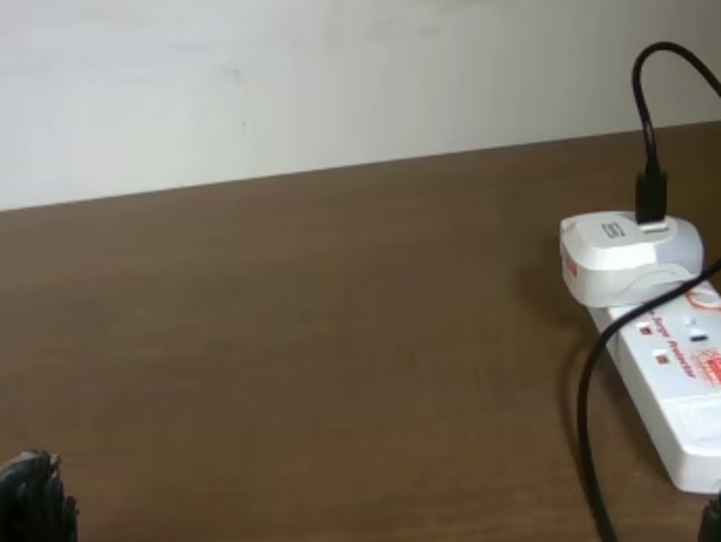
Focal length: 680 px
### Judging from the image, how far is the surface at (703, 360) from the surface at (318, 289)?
Somewhere around 24.2 cm.

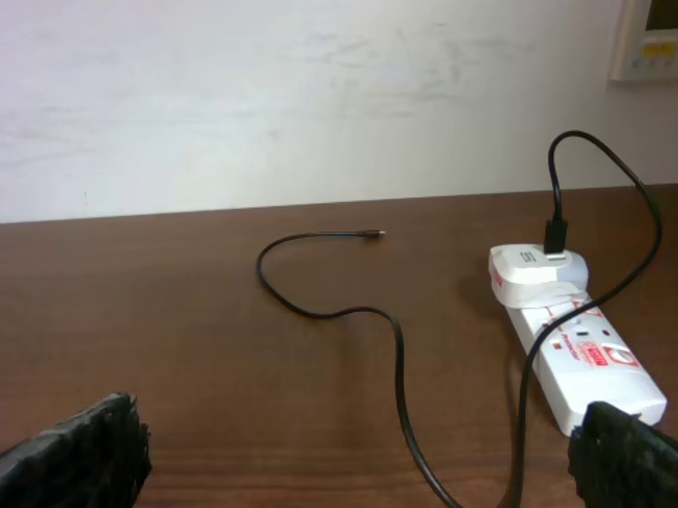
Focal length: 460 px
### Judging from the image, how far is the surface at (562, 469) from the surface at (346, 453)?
Somewhere around 12.9 cm.

